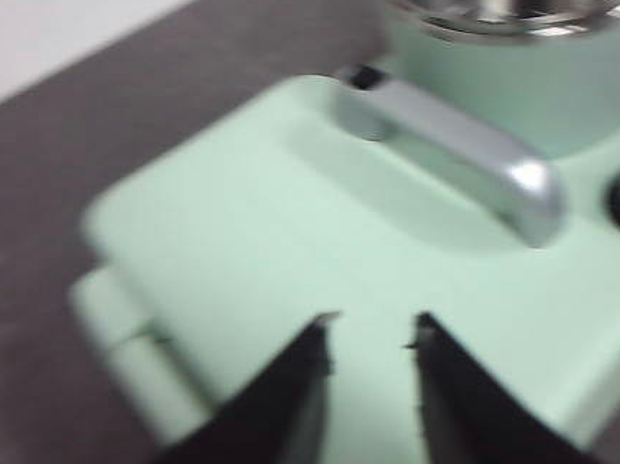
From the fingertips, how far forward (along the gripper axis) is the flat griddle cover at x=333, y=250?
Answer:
Ignoring sideways offset, the flat griddle cover at x=333, y=250 is ahead of the fingertips along the approach axis by 17.2 centimeters.
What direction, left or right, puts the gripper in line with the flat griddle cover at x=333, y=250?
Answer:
To bring the tool in line with the flat griddle cover at x=333, y=250, nudge it left.
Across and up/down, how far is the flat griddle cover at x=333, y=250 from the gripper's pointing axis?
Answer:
The alignment correction needed for the flat griddle cover at x=333, y=250 in the gripper's own frame is 1.9 centimeters left and 6.9 centimeters down.
